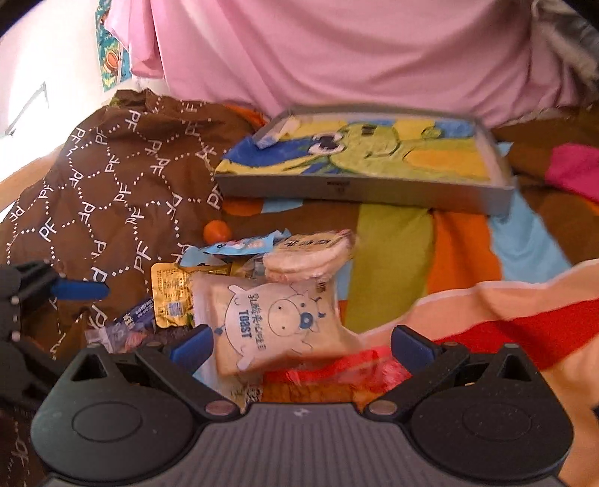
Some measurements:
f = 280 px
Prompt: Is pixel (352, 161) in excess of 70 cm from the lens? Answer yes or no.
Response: No.

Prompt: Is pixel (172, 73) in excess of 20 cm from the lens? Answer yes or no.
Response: Yes.

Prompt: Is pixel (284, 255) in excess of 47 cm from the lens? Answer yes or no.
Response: No.

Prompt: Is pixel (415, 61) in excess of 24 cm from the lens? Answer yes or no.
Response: Yes.

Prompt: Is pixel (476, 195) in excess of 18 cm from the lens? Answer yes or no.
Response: Yes.

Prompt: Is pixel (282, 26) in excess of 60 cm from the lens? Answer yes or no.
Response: No.

